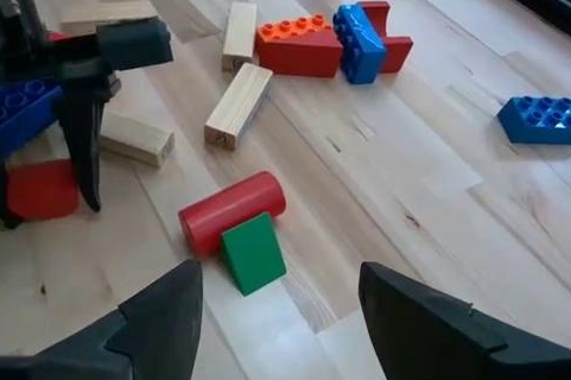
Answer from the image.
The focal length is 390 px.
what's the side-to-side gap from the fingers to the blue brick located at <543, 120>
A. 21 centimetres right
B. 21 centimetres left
A
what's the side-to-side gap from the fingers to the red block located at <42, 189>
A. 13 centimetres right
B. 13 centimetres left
B
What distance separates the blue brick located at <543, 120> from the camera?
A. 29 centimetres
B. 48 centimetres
A
